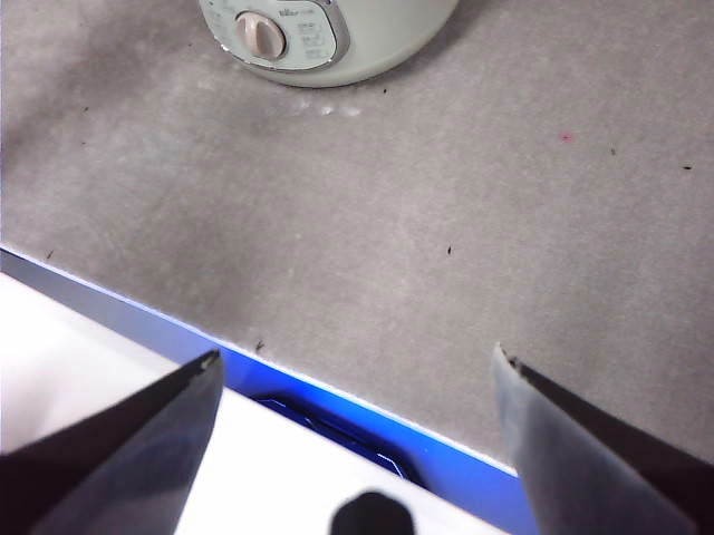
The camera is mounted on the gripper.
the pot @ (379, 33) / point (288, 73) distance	0.084 meters
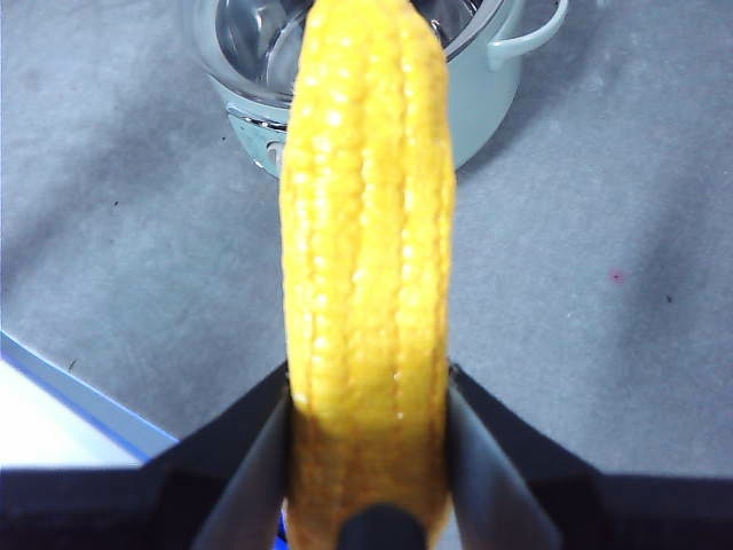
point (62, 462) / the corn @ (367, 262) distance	0.436 meters
